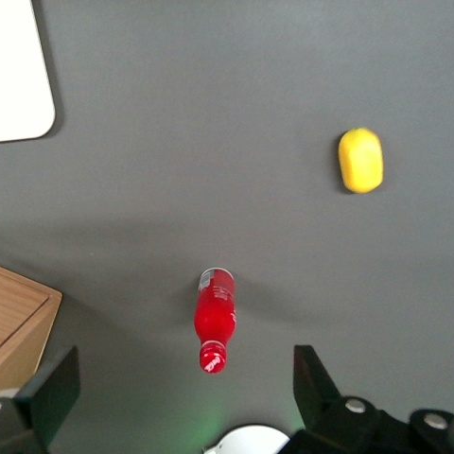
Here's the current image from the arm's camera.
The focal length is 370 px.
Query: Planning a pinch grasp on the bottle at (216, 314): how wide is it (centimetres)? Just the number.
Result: 4.9
